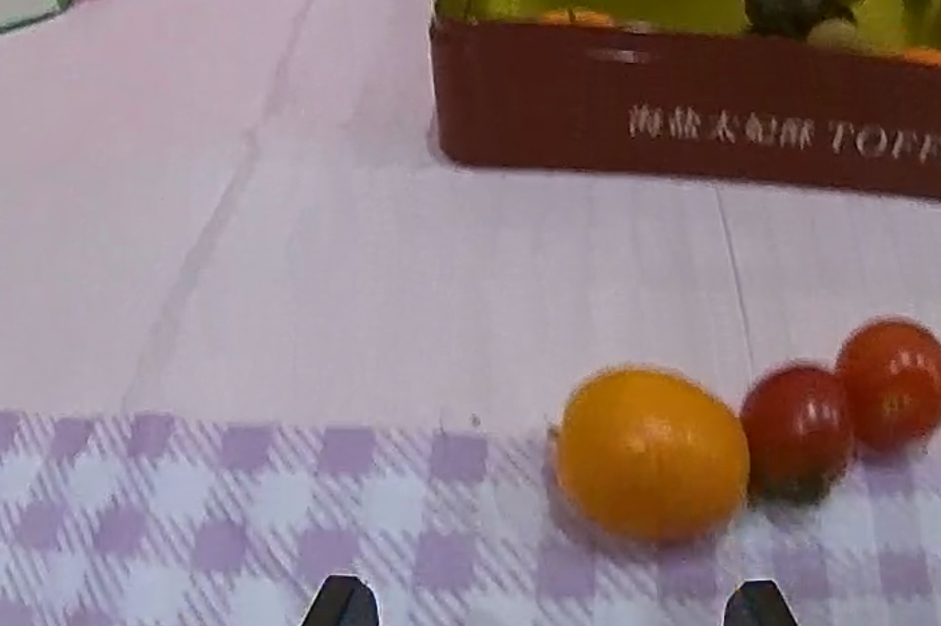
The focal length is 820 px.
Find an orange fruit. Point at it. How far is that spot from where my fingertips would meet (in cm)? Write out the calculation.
Where the fingertips would meet: pixel (544, 593), depth ≈ 13.1 cm
Orange fruit: pixel (649, 456), depth ≈ 15.6 cm
Forward = object depth - fingertip depth = 15.6 - 13.1 = 2.5 cm
Right of the fingertips ≈ 2.0 cm
Down from the fingertips ≈ -2.0 cm
Straight-line distance = √(forward² + right² + down²) = √(2.5² + 2.0² + (-2.0)²) = 3.8 cm
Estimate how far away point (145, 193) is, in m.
0.241
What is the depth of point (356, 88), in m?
0.276
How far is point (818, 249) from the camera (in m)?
0.229
